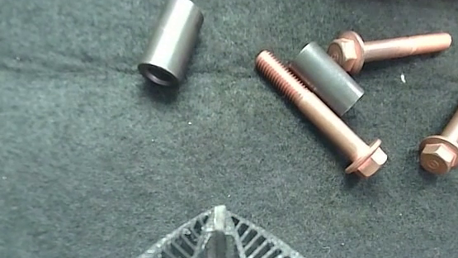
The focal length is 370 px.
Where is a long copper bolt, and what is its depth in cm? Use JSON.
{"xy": [319, 114], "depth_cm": 16.4}
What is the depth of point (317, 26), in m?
0.189
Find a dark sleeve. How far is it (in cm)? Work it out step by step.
Pixel: (170, 40)
Edge pixels: (155, 83), (193, 2)
Apparent span = √((193 − 155)² + (83 − 2)²) = 89 px
Actual span ≈ 3.7 cm
Depth = focal length × actual span / apparent span = 370 × 3.7 / 89 = 15.4 cm
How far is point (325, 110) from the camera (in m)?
0.164
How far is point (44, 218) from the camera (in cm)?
13.8
